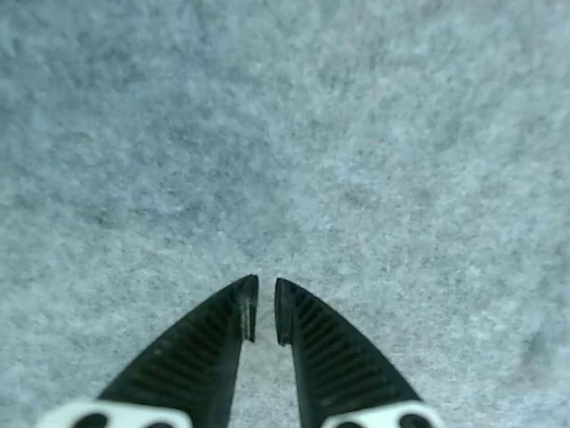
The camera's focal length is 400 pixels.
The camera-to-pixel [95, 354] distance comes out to 15 cm.
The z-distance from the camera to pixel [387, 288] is 14 cm.
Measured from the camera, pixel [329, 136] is 12 cm away.
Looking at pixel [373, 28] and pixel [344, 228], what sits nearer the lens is pixel [373, 28].
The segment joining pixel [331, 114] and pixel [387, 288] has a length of 6 cm.
